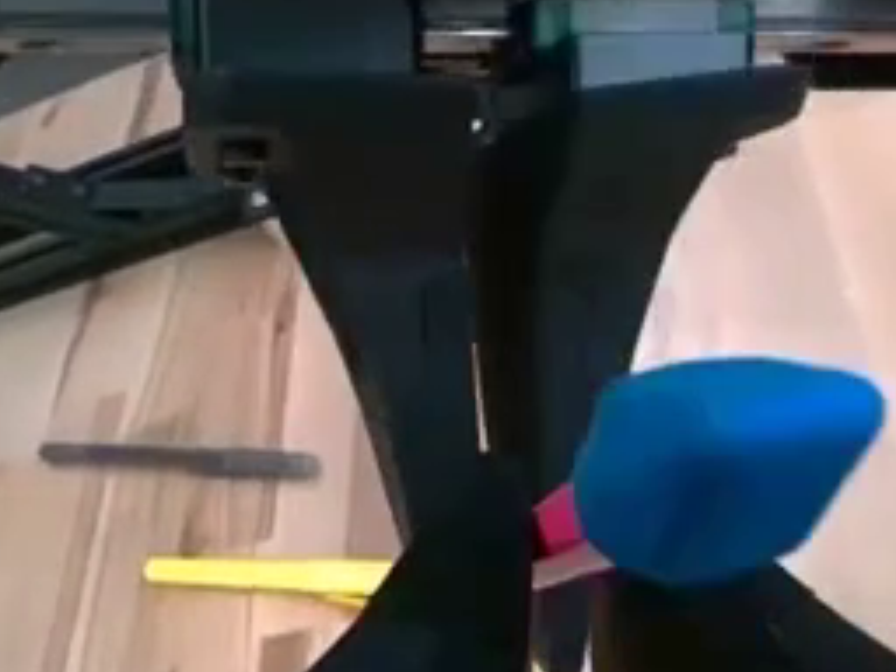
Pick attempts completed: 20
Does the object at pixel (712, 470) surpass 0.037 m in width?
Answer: No
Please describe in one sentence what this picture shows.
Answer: A dark robotic gripper extends over a light wooden surface, with a faceted blue object near its fingertips and slender yellow and grey items lying to the left.
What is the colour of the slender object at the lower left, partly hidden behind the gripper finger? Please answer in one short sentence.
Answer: The slender object is yellow.
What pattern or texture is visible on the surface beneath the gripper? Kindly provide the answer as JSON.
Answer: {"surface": "tabletop", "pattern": "wood grain"}
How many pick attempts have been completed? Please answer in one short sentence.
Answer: A total of 20 pick attempts have been completed.
